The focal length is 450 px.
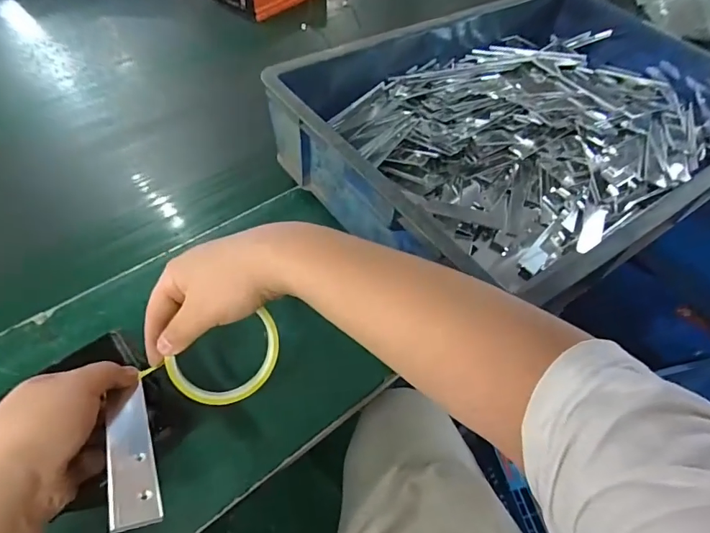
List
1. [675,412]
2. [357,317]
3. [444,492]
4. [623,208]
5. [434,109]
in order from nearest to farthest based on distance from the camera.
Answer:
[675,412]
[357,317]
[444,492]
[623,208]
[434,109]

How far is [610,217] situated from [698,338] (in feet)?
3.040

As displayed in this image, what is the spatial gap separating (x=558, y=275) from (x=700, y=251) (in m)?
0.960

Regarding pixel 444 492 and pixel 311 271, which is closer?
pixel 311 271

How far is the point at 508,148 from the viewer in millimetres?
656

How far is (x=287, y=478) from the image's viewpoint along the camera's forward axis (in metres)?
1.039

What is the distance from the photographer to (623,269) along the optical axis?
134.2cm

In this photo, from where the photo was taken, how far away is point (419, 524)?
457 millimetres

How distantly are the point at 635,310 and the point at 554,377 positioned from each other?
1337mm

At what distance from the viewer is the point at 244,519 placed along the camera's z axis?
3.365 ft

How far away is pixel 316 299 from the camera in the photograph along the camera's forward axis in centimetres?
33.3

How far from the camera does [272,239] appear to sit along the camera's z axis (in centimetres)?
33.4

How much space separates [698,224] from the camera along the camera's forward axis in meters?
1.093

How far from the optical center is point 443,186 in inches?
24.31

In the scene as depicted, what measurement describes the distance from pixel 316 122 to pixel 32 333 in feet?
1.229

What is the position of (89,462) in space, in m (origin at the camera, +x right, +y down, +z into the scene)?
(-0.180, 0.133, 0.300)

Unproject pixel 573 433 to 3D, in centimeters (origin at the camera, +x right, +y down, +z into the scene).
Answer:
(12.0, 9.2, 24.2)

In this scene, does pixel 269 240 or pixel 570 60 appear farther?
pixel 570 60

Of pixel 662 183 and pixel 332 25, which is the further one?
pixel 332 25

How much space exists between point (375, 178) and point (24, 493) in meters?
0.358

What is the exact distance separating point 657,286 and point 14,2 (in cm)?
167.2

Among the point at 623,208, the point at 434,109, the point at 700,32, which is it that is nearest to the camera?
the point at 623,208

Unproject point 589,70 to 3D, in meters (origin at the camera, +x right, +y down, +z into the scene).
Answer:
(0.353, -0.292, 0.701)
